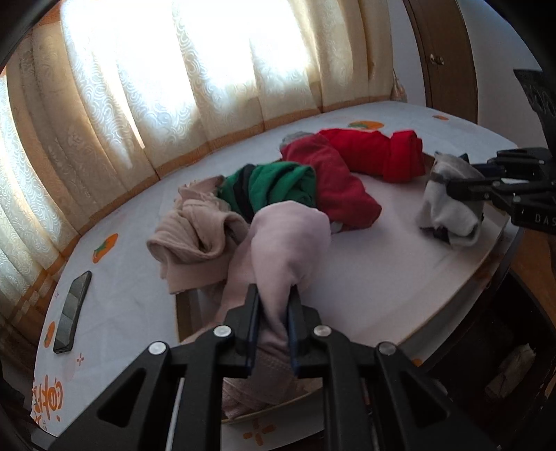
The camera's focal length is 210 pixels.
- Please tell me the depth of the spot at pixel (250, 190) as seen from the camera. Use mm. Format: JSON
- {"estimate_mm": 187}
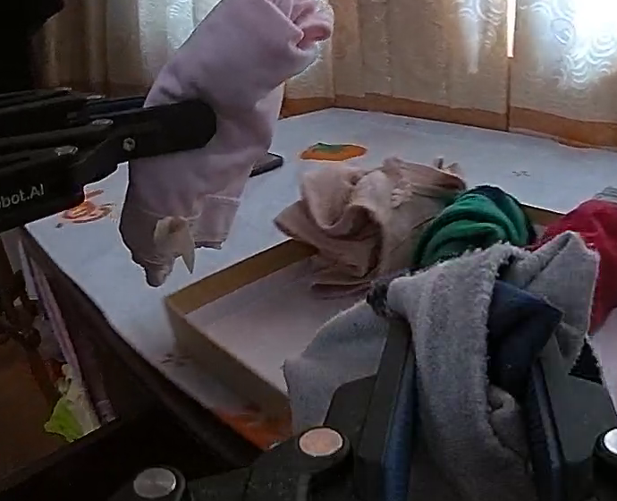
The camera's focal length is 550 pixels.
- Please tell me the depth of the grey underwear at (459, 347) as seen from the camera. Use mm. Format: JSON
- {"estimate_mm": 92}
